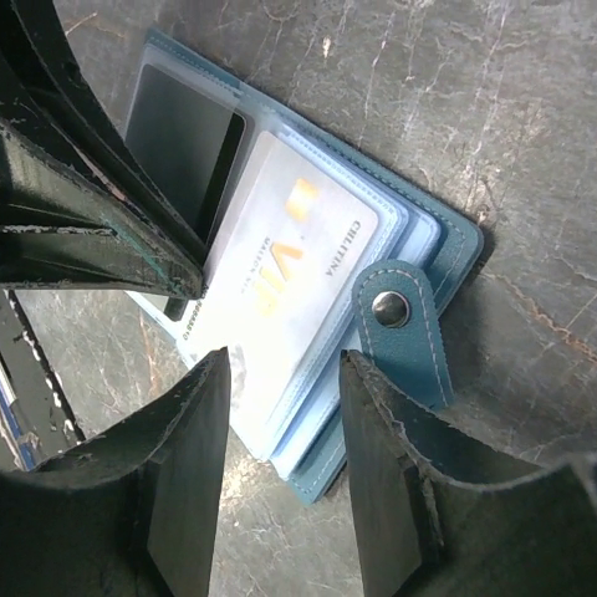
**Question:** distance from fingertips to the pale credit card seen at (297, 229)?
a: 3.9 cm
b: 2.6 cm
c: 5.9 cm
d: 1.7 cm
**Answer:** a

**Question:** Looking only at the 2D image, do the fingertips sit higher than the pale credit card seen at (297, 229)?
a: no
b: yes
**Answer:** a

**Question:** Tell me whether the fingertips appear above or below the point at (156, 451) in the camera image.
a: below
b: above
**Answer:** b

